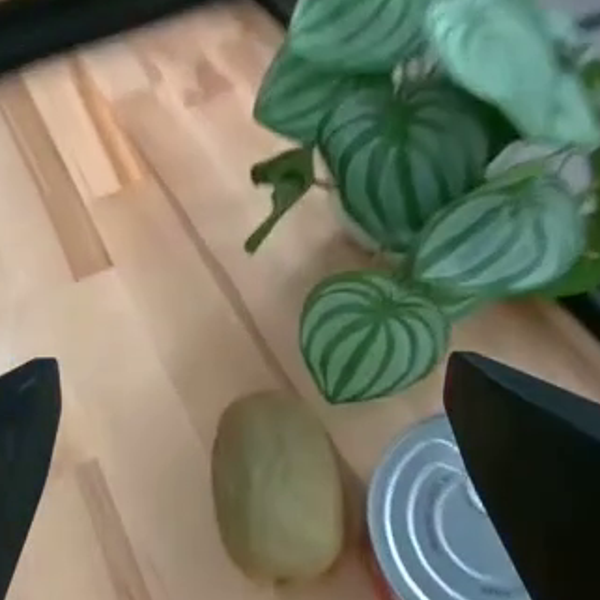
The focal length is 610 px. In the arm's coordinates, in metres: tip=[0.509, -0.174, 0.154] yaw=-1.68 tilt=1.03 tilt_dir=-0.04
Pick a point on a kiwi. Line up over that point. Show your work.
Kiwi: pixel (277, 483)
Where the gripper would land: (287, 564)
Error right in the image ≈ -0.002 m
Error up in the image ≈ 0.024 m
Image right, in the arm's axes = (cos(yaw), sin(yaw)) = (cos(-1.68), sin(-1.68)) = (-0.109, -0.994)
Image up, in the arm's axes = (-sin(yaw), cos(yaw)) = (0.994, -0.109)
Move = error right × image right + error up × image up = -0.002 × (-0.109, -0.994) + 0.024 × (0.994, -0.109) = (0.024, -0.001) m
New position = tip + move = (0.509, -0.174) + (0.024, -0.001) = (0.533, -0.175) m
Length of the move = √(0.024² + (-0.001)²) = 0.024 m
Lined up to begin with (within 0.02 m)? 0.024 ≥ 0.02, so no
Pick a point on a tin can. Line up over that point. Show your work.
Tin can: pixel (458, 533)
Where the gripper would land: (287, 564)
Error right in the image ≈ 0.060 m
Error up in the image ≈ 0.010 m
Image right, in the arm's axes = (cos(yaw), sin(yaw)) = (cos(-1.68), sin(-1.68)) = (-0.109, -0.994)
Image up, in the arm's axes = (-sin(yaw), cos(yaw)) = (0.994, -0.109)
Move = error right × image right + error up × image up = 0.060 × (-0.109, -0.994) + 0.010 × (0.994, -0.109) = (0.003, -0.061) m
New position = tip + move = (0.509, -0.174) + (0.003, -0.061) = (0.512, -0.235) m
Length of the move = √(0.003² + (-0.061)²) = 0.061 m
Lined up to begin with (within 0.02 m)? 0.061 ≥ 0.02, so no
